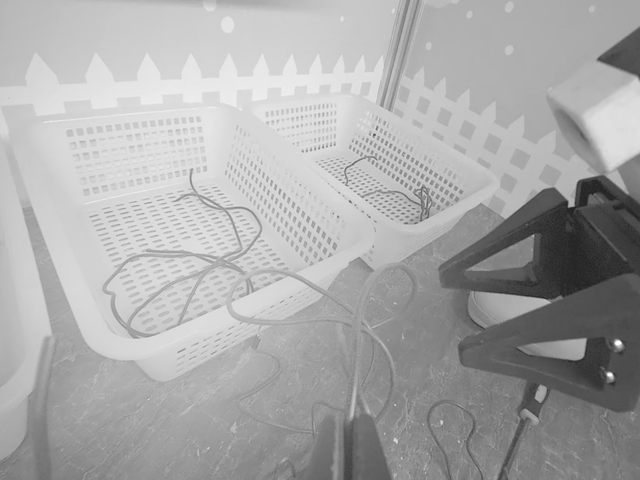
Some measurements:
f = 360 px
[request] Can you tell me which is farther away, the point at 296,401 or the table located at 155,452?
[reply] the point at 296,401
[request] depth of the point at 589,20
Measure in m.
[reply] about 0.514 m
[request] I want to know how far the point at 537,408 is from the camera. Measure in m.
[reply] about 0.362 m
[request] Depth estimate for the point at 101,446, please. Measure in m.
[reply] about 0.294 m
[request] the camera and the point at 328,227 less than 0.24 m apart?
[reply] no
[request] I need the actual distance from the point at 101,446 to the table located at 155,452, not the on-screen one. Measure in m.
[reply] about 0.040 m
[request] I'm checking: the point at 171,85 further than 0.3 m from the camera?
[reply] yes
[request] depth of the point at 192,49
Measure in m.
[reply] about 0.533 m
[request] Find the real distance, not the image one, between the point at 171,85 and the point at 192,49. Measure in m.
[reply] about 0.057 m
